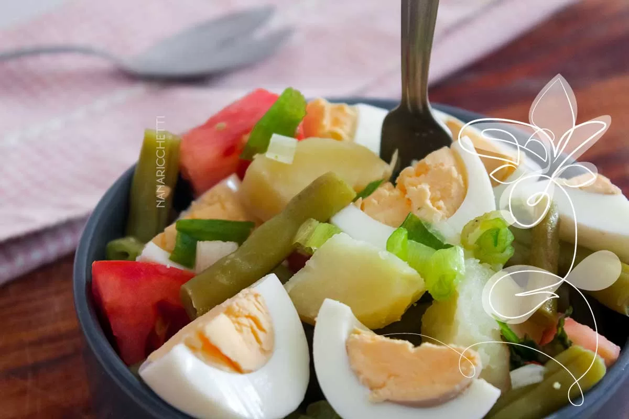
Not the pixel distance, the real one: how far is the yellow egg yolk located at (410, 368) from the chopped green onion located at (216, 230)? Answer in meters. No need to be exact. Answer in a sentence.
The estimated distance from the chopped green onion located at (216, 230) to the yellow egg yolk located at (410, 368) is 0.07 meters.

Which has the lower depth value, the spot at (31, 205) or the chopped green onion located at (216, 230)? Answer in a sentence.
From the camera's viewpoint, the closer of the spot at (31, 205) and the chopped green onion located at (216, 230) is the chopped green onion located at (216, 230).

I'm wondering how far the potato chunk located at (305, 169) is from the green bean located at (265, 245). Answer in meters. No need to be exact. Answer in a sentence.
A straight line from the green bean located at (265, 245) to the potato chunk located at (305, 169) would be 0.03 meters long.

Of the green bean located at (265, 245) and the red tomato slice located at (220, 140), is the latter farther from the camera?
Yes

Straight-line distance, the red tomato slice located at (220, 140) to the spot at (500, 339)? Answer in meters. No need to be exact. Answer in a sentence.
The actual distance between the red tomato slice located at (220, 140) and the spot at (500, 339) is close to 0.10 meters.

